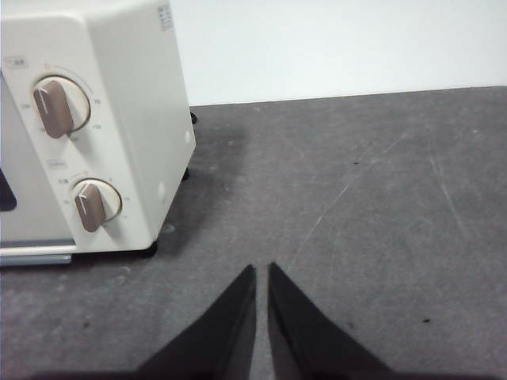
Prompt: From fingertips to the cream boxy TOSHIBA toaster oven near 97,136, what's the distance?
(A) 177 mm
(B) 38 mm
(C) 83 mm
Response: (A)

